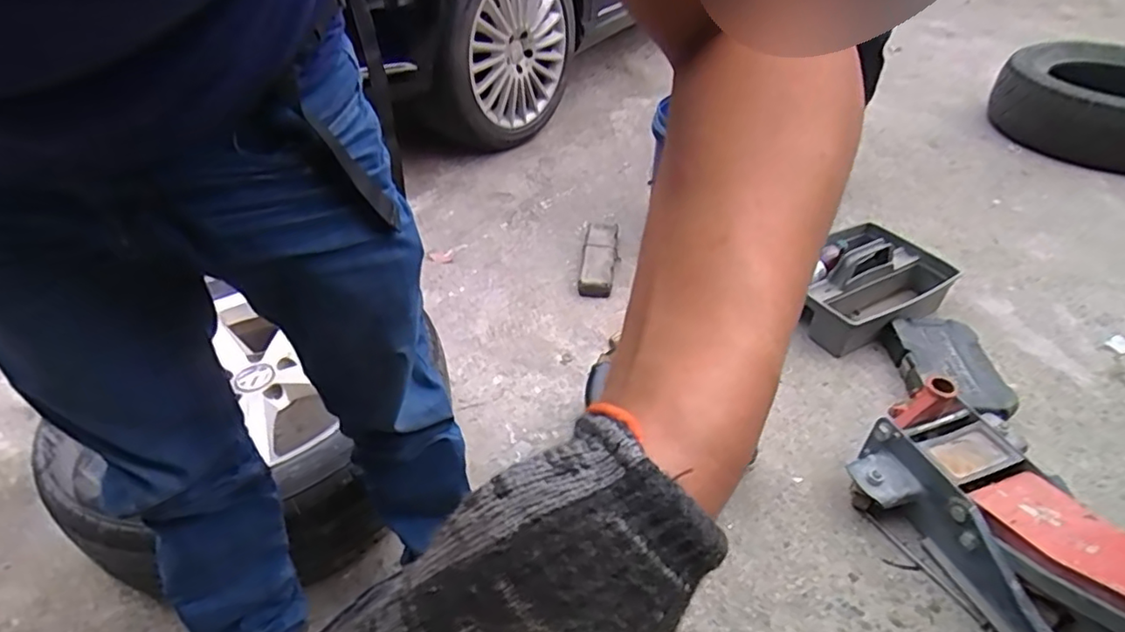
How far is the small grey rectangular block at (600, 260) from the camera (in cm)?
164.3
